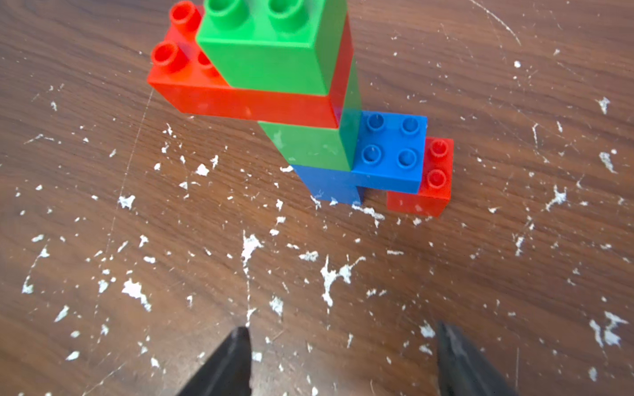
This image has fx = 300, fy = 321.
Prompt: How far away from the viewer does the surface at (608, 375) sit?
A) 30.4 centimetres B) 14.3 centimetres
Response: B

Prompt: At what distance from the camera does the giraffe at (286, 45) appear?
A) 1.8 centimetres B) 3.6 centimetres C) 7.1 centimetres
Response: C

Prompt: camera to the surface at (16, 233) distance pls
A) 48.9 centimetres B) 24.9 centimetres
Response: B

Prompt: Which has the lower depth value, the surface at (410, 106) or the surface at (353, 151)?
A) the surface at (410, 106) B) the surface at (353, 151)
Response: B

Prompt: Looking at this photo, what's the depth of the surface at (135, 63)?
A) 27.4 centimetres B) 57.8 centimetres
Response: A

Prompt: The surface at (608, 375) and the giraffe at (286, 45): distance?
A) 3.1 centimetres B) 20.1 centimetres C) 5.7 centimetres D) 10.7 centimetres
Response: B

